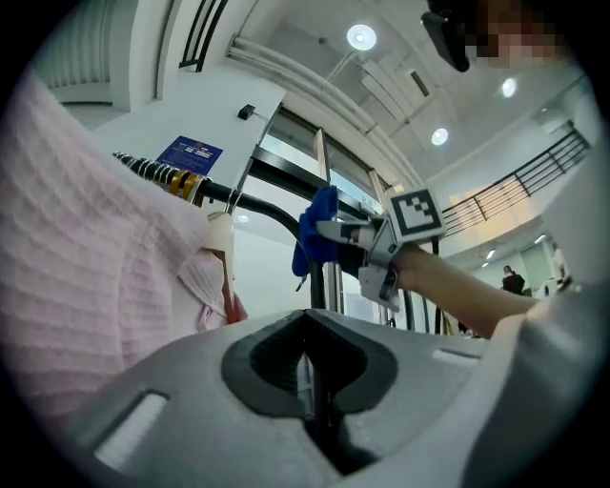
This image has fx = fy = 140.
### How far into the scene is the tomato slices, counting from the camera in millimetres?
tomato slices not visible

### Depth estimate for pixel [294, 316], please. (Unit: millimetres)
75

